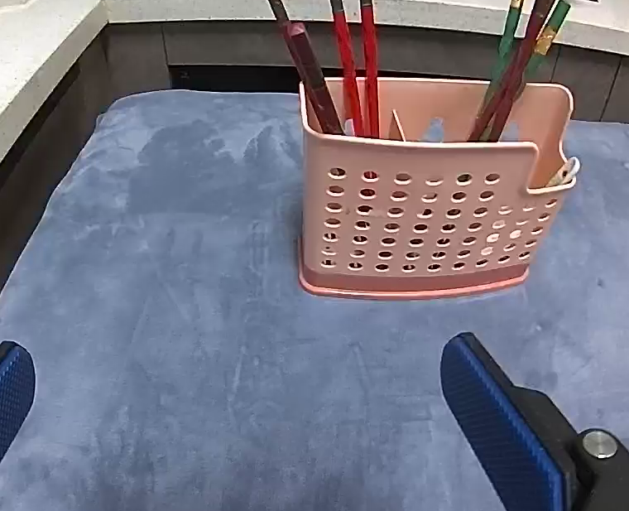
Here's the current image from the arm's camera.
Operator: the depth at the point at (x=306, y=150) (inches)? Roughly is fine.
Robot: From where the picture was taken, the point at (x=306, y=150) is about 11 in away.
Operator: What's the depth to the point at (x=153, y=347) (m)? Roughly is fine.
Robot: From the lens, the point at (x=153, y=347) is about 0.34 m away.
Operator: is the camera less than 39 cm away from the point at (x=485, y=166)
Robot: Yes
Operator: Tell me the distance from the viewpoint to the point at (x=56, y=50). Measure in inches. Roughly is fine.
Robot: Measured from the camera, the point at (x=56, y=50) is 20 in away.
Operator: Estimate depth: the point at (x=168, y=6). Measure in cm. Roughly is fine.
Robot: Seen from the camera, the point at (x=168, y=6) lies at a depth of 61 cm.
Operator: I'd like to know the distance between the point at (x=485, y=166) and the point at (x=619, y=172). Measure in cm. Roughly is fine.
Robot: The distance from the point at (x=485, y=166) to the point at (x=619, y=172) is 31 cm.
